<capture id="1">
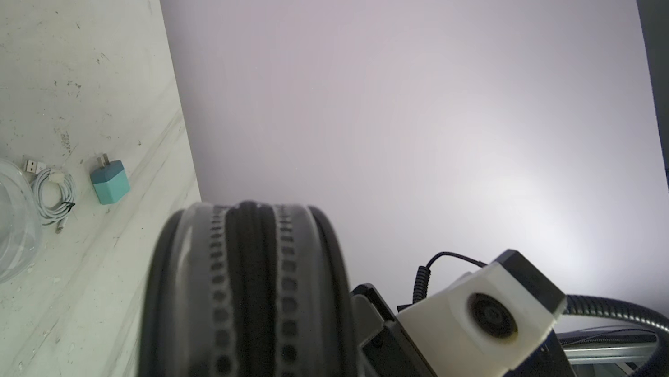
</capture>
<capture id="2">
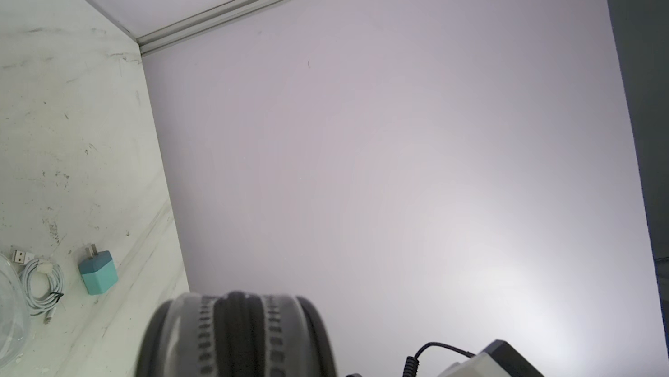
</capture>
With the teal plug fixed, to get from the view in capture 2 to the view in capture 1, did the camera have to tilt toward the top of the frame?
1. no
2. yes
1

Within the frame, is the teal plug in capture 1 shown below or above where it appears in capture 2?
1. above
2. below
1

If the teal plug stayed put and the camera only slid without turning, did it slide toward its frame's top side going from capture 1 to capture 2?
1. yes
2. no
1

